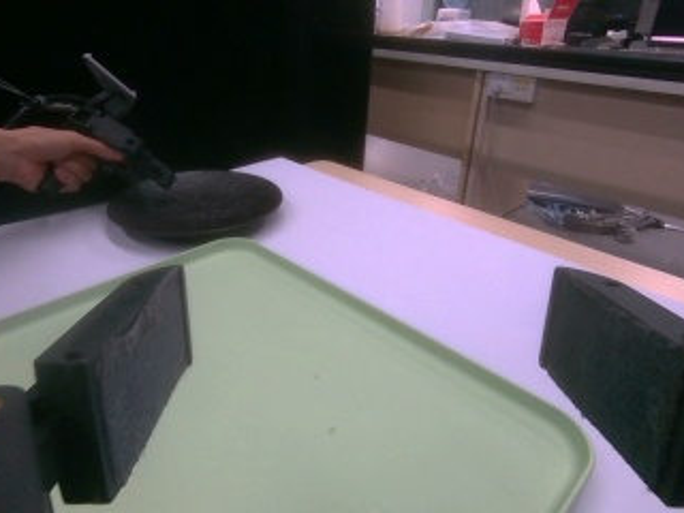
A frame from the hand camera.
how far between the spot at [244, 336] and the tray at [319, 394]
Report lengths in m. Round it. 0.08
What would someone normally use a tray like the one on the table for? Carrying or holding items
What depth would a depth sensor at the camera report for the plate at [195, 201]? Report lengths in m. Round it. 0.59
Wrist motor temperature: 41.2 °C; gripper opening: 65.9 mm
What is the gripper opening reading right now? The gripper opening reads 65.9 mm.
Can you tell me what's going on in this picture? Two dark gripper jaws frame a tray on a pale table, while a hand holds a black device near a dark round object and a counter stands in the background.
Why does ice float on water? Ice floats because water expands as it freezes, making ice less dense than liquid water.
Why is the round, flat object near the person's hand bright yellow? It isn't yellow; it's dark grey or black.
